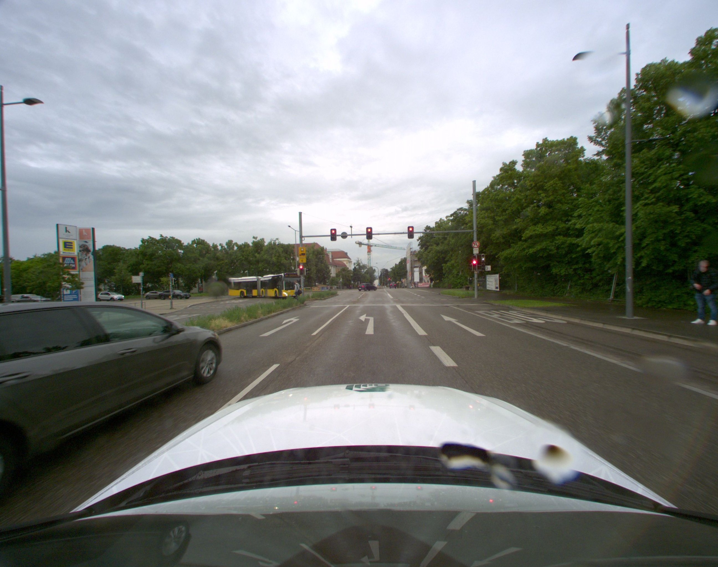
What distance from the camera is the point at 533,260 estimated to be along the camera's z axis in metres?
20.2

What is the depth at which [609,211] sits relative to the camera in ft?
43.0

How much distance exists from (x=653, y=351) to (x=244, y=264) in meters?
73.3

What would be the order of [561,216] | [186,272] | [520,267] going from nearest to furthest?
[561,216] → [520,267] → [186,272]

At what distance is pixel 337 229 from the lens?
23188 mm

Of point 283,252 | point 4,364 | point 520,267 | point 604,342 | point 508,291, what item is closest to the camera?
point 4,364

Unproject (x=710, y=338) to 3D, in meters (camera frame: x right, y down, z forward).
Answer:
(8.10, 1.31, 6.27)

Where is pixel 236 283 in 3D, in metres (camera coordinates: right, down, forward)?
(-20.45, 0.34, 43.18)

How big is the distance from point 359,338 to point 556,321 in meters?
8.03

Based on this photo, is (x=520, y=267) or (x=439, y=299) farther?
(x=439, y=299)

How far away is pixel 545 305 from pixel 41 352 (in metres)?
17.0

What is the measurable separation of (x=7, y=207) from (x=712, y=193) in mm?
28140

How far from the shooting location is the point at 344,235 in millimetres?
23424

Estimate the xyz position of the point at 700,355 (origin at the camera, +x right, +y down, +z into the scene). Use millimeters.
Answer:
(6944, 1490, 5545)

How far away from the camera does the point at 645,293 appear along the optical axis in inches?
481

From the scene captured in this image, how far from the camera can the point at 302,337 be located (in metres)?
7.45

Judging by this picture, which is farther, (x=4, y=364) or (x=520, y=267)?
(x=520, y=267)

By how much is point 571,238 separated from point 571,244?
603 millimetres

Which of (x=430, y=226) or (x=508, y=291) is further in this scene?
(x=430, y=226)

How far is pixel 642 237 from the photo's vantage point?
11.5 metres

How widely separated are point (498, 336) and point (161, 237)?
7175 cm

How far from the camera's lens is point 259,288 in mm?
38093

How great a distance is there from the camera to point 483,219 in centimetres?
2404
